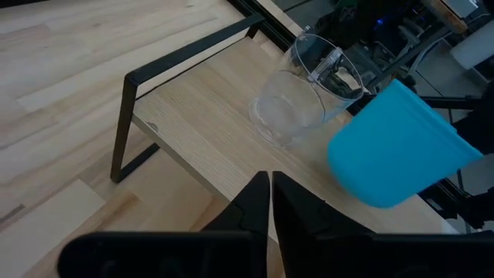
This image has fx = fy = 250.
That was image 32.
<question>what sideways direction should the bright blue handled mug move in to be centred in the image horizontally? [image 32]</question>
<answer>left</answer>
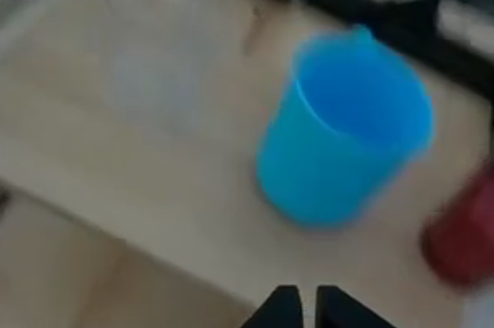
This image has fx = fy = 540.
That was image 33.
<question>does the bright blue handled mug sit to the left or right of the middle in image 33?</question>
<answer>right</answer>
